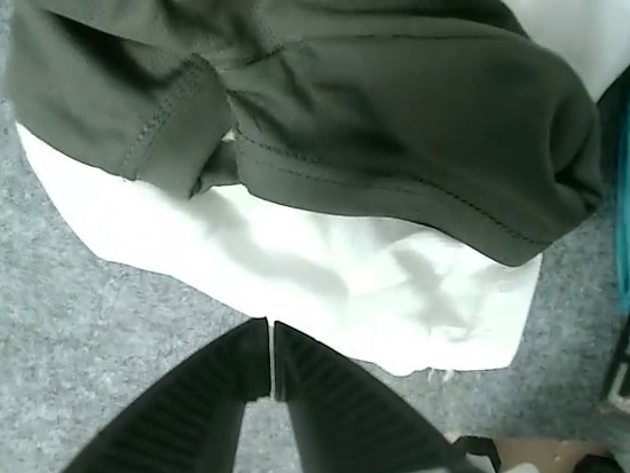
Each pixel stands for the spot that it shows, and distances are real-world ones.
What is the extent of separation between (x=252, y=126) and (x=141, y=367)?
0.131 meters

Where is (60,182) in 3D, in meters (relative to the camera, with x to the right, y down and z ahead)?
(-0.085, -0.018, 0.170)

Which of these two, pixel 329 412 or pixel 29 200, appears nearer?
pixel 329 412

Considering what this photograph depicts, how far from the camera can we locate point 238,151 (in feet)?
0.528

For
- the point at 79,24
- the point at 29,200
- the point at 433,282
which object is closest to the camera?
the point at 79,24

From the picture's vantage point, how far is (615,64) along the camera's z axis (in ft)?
0.595

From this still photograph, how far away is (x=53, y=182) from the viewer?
0.172 m

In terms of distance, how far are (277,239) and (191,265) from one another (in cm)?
3.0

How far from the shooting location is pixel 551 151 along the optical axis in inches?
5.63

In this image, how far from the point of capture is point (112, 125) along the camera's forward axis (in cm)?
14.7

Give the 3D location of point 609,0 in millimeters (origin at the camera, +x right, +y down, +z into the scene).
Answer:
(94, -75, 169)

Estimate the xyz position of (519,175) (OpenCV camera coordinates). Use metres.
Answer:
(0.055, -0.016, 0.142)

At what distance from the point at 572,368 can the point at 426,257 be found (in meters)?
0.087

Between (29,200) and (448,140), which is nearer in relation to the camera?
(448,140)

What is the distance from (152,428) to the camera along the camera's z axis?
93 mm

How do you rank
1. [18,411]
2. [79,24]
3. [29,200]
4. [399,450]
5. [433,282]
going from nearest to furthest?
[399,450], [79,24], [433,282], [29,200], [18,411]

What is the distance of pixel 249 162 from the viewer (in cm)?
16.1

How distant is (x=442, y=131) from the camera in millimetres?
147

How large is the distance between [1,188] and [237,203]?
0.111 meters

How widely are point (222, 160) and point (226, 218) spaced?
1.9cm

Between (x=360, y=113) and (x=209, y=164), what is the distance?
5.0cm

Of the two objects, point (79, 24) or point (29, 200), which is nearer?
point (79, 24)

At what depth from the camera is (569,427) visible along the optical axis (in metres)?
0.222
